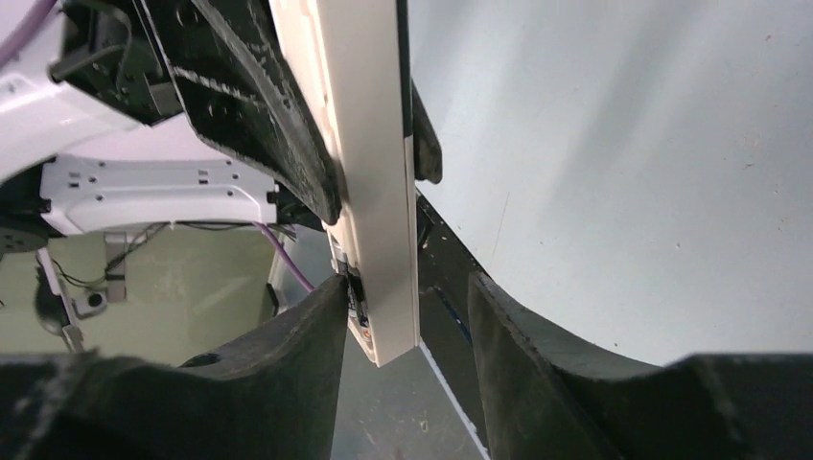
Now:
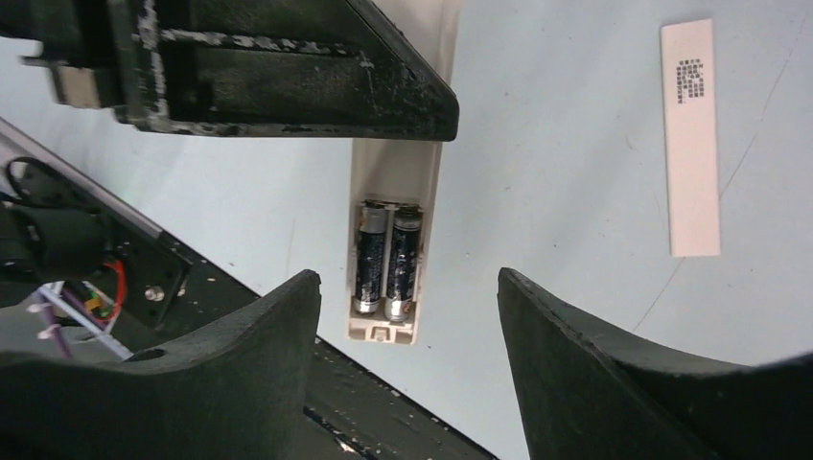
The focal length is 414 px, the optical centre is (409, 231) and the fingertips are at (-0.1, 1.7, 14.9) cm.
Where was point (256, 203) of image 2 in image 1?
[482, 175]
